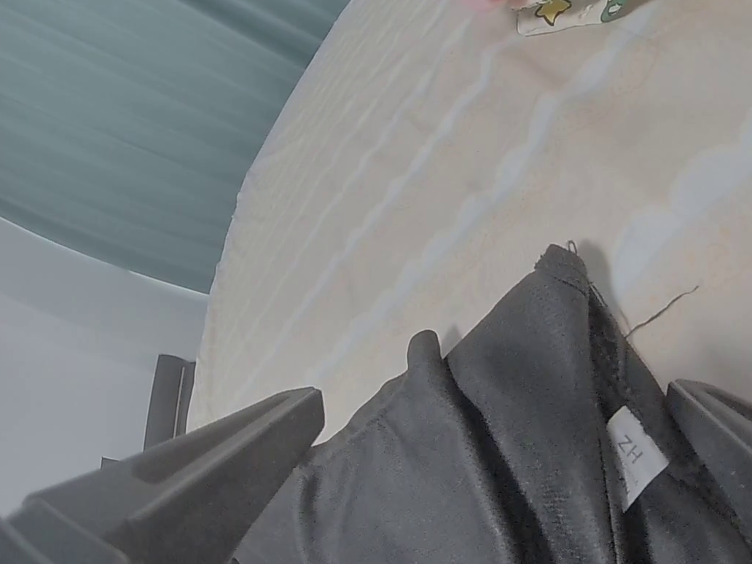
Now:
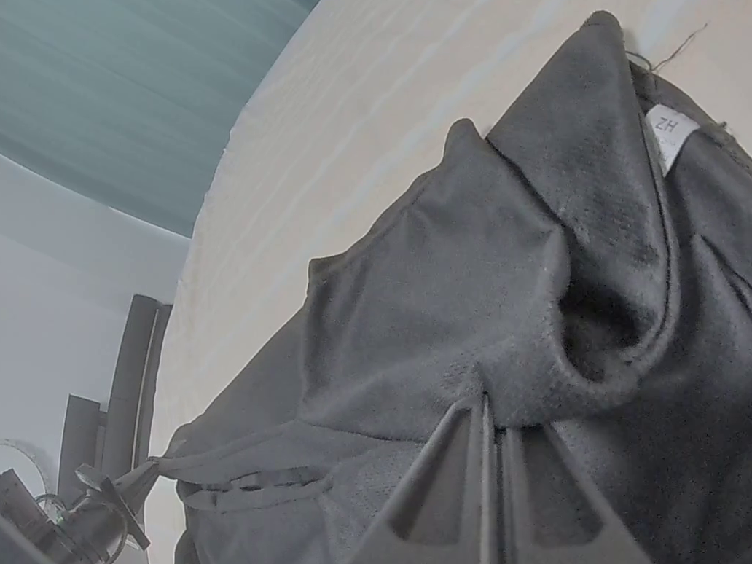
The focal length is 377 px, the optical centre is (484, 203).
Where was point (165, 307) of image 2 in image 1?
[190, 365]
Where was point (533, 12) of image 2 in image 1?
[495, 171]
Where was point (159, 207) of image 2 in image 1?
[178, 266]
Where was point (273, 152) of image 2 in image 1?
[269, 249]
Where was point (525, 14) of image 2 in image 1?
[486, 172]
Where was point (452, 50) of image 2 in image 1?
[416, 198]
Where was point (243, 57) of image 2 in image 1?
[243, 117]
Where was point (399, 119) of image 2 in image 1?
[370, 275]
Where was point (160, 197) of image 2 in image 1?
[177, 257]
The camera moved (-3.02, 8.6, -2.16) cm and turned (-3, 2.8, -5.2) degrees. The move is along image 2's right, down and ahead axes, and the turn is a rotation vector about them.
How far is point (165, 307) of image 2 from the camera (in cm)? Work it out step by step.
In image 1: (190, 365)
Lens distortion: too large to triangulate
Depth ≈ 170.4 cm
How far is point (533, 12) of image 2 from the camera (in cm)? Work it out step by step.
In image 1: (495, 171)
Lens distortion: too large to triangulate
Depth ≈ 20.4 cm
